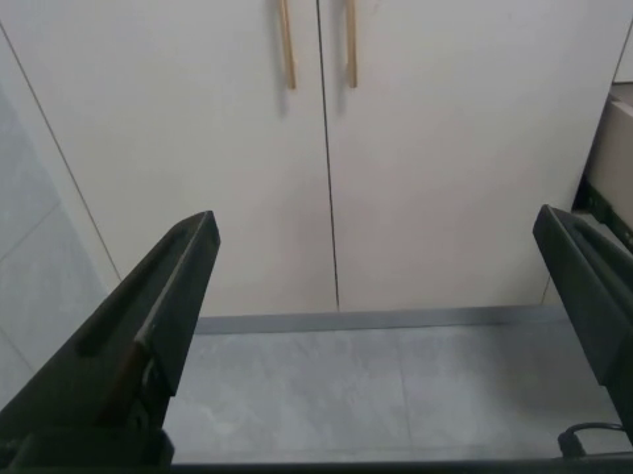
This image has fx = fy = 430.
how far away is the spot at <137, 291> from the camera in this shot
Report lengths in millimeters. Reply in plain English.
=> The camera is separated from the spot at <137, 291> by 95 mm.
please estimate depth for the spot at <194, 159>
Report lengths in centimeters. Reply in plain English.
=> The camera is separated from the spot at <194, 159> by 65.2 cm.
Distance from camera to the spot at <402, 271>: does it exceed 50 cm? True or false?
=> true
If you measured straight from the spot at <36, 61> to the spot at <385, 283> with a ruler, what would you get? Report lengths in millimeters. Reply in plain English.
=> A string stretched from the spot at <36, 61> to the spot at <385, 283> would measure 611 mm.
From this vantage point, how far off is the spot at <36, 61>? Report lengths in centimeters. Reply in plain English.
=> Looking through the camera, the spot at <36, 61> is about 57.6 cm away.
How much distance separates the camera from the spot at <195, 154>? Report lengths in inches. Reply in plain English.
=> The z-distance from the camera to the spot at <195, 154> is 25.4 in.
